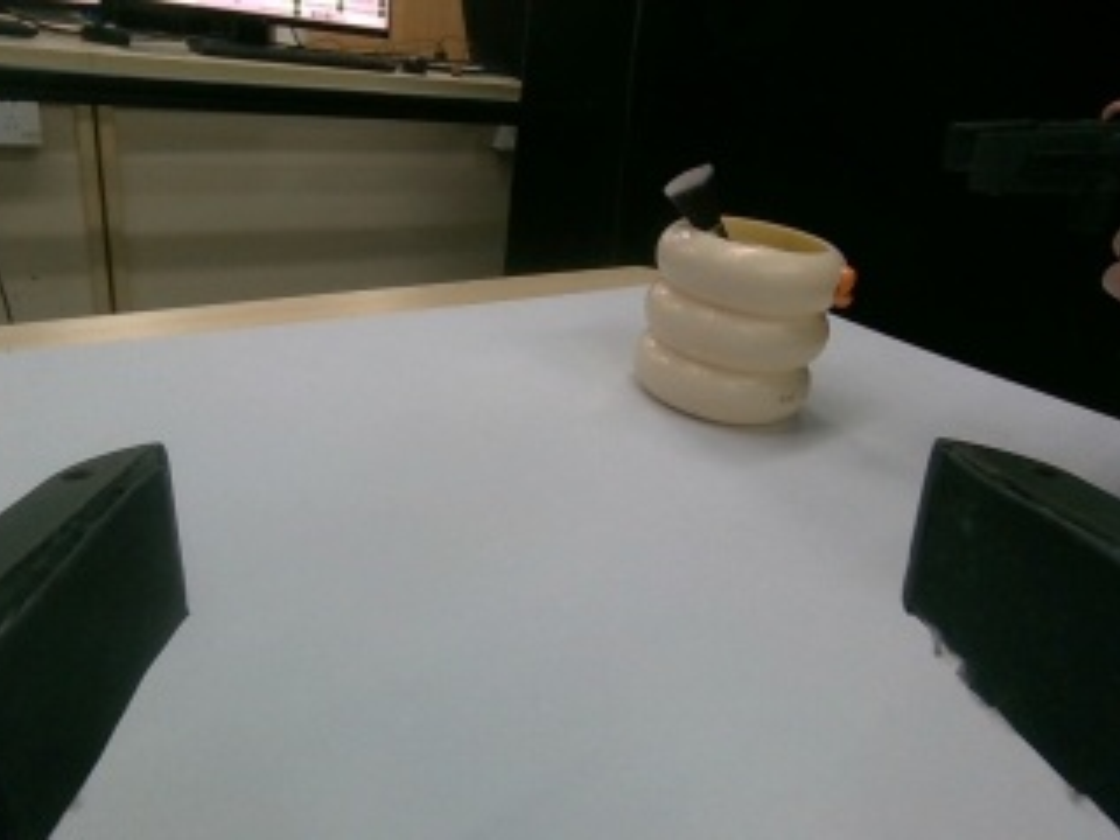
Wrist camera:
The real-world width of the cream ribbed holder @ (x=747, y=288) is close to 9.7 centimeters.
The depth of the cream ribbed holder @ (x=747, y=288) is 38.7 centimeters.
